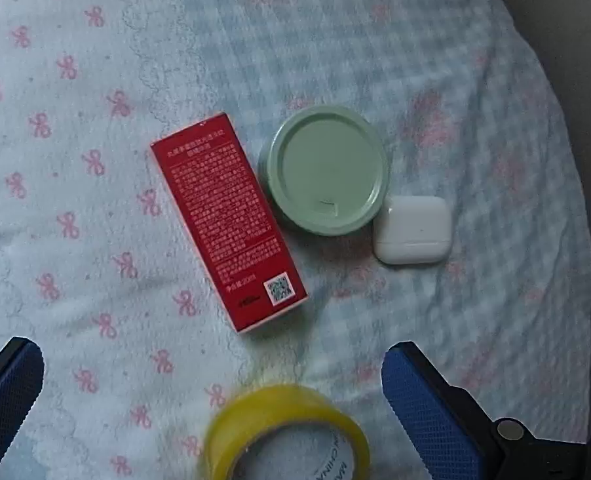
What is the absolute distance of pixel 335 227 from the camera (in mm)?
210

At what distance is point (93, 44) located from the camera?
0.196 metres

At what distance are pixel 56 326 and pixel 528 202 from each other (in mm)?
368

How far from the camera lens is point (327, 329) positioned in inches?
9.95

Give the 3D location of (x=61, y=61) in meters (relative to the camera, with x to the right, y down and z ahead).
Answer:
(-0.132, -0.106, 0.189)

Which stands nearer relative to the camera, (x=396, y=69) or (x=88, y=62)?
(x=88, y=62)

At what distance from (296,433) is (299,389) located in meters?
0.035

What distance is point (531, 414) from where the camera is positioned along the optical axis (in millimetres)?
321

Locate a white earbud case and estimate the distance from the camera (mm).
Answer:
(413, 229), 253 mm

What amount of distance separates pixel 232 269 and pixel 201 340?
60 millimetres

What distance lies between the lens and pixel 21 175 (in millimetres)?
185

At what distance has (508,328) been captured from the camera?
0.993 ft

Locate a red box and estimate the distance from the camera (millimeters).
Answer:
(228, 219), 191 millimeters

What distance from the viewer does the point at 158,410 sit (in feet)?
0.712

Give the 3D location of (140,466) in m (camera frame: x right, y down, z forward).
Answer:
(-0.090, 0.143, 0.210)

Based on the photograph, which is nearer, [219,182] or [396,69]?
[219,182]

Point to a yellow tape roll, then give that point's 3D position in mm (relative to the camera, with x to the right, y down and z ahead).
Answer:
(288, 461), at (2, 149, 244)

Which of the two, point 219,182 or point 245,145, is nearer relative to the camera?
point 219,182

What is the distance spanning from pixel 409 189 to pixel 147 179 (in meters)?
0.170

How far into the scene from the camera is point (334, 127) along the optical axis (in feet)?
0.681

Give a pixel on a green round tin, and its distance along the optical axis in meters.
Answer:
(324, 168), 0.208 meters
